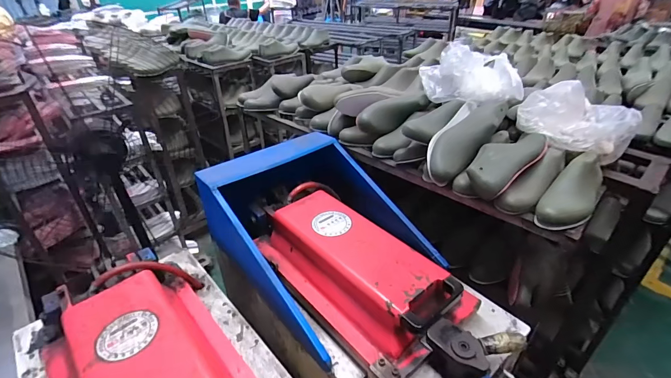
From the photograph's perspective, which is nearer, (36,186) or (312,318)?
(312,318)

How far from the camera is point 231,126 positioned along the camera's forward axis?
2078 mm

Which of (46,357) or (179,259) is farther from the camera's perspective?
(179,259)

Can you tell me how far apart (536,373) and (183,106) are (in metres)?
2.08

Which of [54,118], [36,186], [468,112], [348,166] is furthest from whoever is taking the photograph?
[54,118]

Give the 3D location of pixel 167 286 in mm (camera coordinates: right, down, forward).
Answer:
(-384, 223, 802)

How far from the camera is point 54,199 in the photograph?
152.9 cm

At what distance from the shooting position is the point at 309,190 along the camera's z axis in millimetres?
1019

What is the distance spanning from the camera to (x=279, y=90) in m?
1.24

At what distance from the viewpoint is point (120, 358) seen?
1.896ft

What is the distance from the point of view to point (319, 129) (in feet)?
3.72

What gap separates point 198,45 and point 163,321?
1.90 metres

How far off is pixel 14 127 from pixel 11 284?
627mm

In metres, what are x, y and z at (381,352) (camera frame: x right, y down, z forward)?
(0.089, 0.312, 0.673)

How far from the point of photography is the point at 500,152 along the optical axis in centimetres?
79.9

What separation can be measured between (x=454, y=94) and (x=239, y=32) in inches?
75.01

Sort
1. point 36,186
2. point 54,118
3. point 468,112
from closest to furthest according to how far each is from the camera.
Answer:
point 468,112 → point 36,186 → point 54,118

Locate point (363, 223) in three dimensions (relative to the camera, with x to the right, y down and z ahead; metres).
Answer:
(0.068, 0.082, 0.844)

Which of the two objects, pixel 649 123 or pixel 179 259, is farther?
pixel 649 123

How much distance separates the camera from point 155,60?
187.1 centimetres

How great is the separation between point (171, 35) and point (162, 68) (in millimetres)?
426

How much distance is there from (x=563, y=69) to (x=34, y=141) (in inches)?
87.75

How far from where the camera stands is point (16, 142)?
53.43 inches
